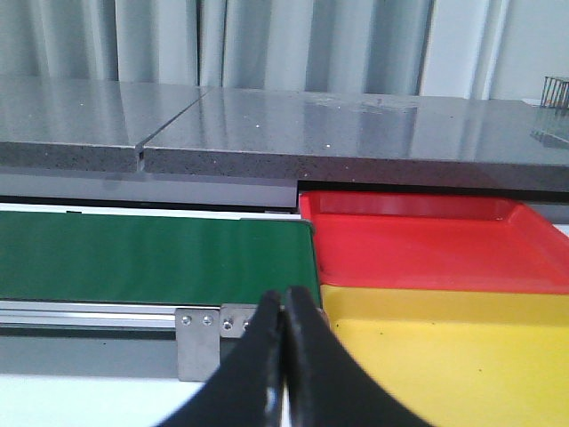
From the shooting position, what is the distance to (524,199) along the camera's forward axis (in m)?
0.648

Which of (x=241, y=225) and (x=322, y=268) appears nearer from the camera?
(x=241, y=225)

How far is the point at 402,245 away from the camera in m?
0.566

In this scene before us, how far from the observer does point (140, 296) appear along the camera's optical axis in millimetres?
332

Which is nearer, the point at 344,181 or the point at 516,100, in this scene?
the point at 344,181

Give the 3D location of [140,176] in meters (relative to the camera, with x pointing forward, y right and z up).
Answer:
(0.637, -0.206, 0.039)

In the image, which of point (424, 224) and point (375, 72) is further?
point (375, 72)

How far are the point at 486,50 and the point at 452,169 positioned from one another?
686 millimetres

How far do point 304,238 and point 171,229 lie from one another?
0.133 meters

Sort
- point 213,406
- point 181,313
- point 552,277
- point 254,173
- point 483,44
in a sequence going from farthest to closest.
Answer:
1. point 483,44
2. point 254,173
3. point 552,277
4. point 181,313
5. point 213,406

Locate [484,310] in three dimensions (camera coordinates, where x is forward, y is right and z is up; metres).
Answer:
(0.422, 0.195, -0.102)

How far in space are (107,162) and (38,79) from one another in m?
0.728

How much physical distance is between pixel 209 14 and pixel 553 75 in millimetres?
912

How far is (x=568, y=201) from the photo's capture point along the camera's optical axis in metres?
0.648

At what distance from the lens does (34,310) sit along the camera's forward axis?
1.064 feet

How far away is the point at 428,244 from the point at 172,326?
0.368 metres

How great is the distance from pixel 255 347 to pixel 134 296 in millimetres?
273

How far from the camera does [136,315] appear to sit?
0.328 m

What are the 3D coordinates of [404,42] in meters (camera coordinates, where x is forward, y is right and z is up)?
(1.166, 0.324, 0.426)

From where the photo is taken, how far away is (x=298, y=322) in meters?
0.093

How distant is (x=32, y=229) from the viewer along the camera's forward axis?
1.386ft

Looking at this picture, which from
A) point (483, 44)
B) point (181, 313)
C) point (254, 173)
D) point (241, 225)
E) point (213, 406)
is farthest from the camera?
point (483, 44)

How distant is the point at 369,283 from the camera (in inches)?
16.83
